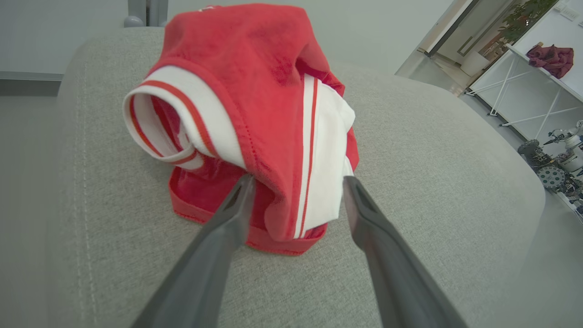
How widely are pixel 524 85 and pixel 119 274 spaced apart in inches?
155.35

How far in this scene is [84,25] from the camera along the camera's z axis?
44.8 cm

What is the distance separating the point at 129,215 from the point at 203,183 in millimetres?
57

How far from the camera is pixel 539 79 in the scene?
2447mm

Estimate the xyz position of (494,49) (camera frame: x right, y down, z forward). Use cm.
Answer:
(297.2, -165.4, 313.1)

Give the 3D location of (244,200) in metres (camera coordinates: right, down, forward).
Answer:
(-0.019, 0.016, 0.093)

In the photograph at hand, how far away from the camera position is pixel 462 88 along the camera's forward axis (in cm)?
318.9

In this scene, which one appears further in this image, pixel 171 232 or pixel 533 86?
pixel 533 86

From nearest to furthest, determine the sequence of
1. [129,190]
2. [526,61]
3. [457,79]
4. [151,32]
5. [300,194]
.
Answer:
[300,194] → [129,190] → [151,32] → [526,61] → [457,79]

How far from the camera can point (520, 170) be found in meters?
0.557

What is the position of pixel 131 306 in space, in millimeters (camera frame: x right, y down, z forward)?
(-92, 83, 124)

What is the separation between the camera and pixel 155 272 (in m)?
0.134

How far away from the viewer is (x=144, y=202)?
0.154 m

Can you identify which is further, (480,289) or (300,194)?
(480,289)

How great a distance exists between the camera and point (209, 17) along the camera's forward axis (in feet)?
0.364

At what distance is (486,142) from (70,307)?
2.510 ft

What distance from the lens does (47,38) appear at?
1.415 ft

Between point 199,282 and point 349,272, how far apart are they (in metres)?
0.138

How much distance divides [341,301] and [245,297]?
6.8cm

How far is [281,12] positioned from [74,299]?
19.7 centimetres

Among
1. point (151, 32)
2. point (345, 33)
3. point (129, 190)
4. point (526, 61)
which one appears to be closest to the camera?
point (129, 190)

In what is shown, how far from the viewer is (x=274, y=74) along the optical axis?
11.9 cm

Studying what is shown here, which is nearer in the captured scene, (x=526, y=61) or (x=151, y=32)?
(x=151, y=32)
